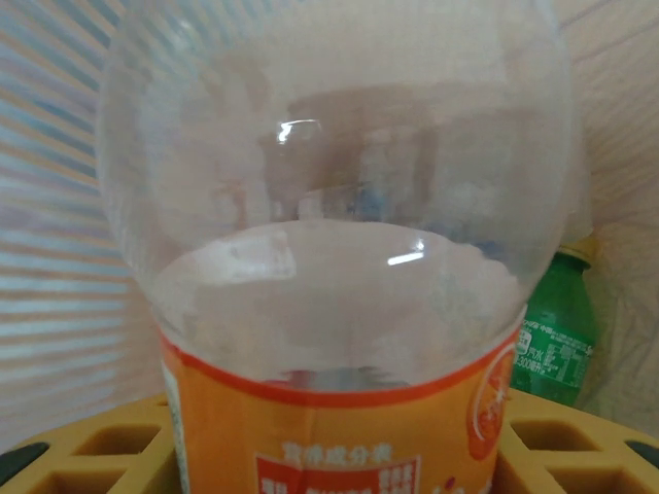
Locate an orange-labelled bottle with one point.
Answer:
[335, 309]

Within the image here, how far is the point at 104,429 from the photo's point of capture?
69 mm

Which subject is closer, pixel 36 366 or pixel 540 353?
pixel 540 353

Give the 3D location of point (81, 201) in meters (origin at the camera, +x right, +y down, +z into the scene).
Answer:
(-0.206, -0.039, 0.341)

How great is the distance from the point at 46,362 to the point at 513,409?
34.1cm

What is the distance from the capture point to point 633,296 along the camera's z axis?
0.730ft

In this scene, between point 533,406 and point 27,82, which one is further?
point 27,82

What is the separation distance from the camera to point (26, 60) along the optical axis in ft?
0.967

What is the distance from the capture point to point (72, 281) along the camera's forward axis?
33.2cm

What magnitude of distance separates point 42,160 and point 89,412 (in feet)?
0.689

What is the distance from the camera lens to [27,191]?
0.295 metres

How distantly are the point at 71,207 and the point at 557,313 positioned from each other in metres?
0.367

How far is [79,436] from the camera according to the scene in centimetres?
6.6

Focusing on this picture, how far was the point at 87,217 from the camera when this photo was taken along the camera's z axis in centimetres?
34.6

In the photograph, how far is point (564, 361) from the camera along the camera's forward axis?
235 millimetres

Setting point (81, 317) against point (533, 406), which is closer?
point (533, 406)

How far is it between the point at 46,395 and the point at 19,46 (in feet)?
0.845

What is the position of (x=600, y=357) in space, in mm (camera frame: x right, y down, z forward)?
(165, 66, 241)
